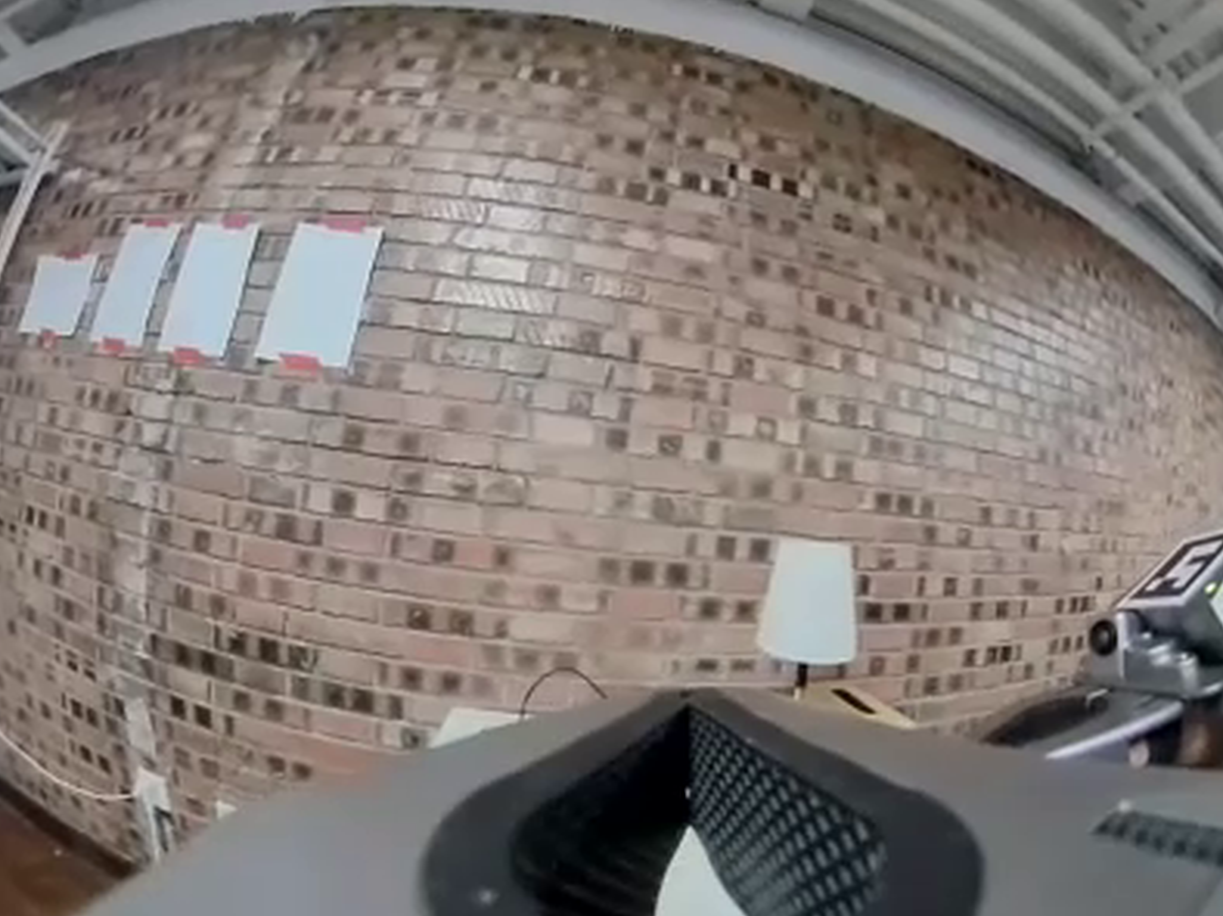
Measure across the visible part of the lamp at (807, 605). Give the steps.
Physical size ~ 17.8 cm
Edge pixels: (807, 541), (807, 662)
Apparent size = 662 - 541 = 121 px
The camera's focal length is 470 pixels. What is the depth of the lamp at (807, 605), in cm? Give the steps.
Distance = focal length * physical size / apparent size = 470 * 17.8 / 121 = 69.1 cm
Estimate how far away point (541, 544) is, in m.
0.81
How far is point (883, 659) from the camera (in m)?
0.92
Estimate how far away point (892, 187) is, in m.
1.06
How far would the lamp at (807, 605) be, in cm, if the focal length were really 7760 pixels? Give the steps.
Distance = focal length * physical size / apparent size = 7760 * 17.8 / 121 = 1141.6 cm
